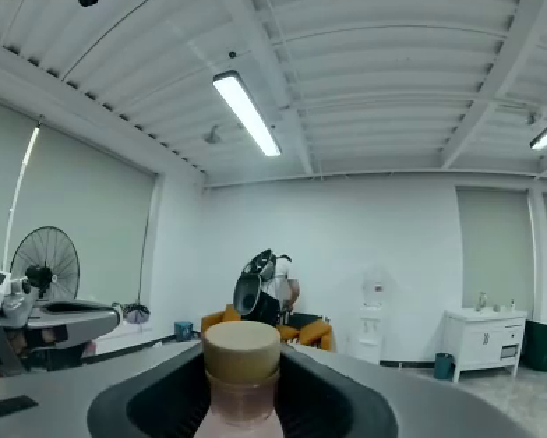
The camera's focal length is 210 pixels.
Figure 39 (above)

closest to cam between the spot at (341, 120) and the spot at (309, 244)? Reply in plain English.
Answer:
the spot at (341, 120)
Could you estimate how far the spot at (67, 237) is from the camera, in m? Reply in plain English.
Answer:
The camera is 1.21m from the spot at (67, 237).
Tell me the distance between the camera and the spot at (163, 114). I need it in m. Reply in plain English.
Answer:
2.17m.
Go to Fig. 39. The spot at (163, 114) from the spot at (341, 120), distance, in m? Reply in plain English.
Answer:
Straight line: 2.03m.
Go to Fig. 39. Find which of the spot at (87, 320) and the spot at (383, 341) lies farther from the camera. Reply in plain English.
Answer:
It's the spot at (383, 341).
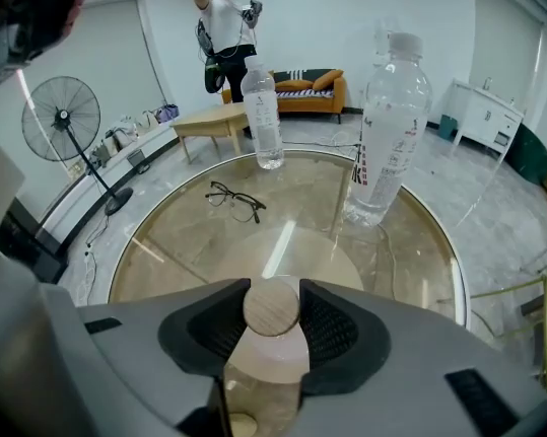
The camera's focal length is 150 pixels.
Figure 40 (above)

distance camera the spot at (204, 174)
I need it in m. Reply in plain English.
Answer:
Depth: 0.38m.
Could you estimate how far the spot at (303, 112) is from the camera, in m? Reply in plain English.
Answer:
Around 2.05m.
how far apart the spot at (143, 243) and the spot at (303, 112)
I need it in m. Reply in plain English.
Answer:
It comes to 2.55m.
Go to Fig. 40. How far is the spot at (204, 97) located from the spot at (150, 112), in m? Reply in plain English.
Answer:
About 1.07m.
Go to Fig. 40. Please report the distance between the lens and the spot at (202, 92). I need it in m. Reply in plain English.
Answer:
About 2.15m from the camera.
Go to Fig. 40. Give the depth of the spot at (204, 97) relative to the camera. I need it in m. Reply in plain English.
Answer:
The camera is 2.22m from the spot at (204, 97).
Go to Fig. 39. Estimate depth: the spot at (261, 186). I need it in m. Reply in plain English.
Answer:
Close to 3.64m.
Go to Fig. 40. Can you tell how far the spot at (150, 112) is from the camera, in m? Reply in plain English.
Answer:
It's about 1.62m away.
